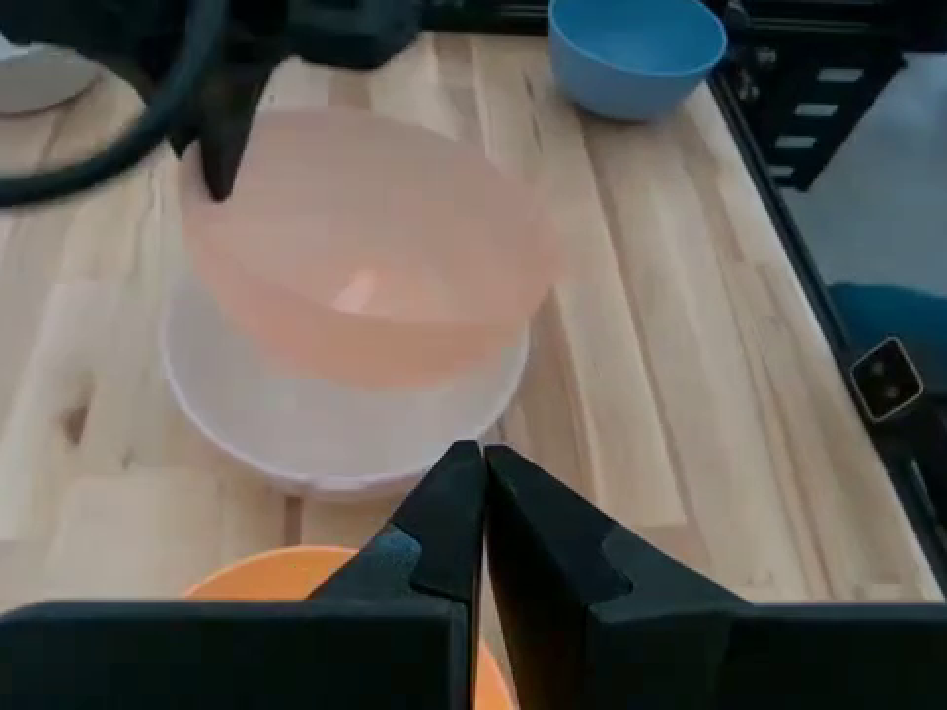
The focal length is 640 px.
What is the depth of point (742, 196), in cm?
53.4
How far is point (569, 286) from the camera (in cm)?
46.4
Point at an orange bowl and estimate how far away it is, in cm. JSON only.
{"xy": [249, 578], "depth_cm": 28.3}
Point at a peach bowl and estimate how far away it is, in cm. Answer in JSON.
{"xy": [373, 249], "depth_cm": 34.6}
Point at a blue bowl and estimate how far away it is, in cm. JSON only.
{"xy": [636, 48], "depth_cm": 58.9}
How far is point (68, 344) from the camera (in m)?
0.408
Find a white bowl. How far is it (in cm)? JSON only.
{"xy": [285, 419], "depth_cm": 36.0}
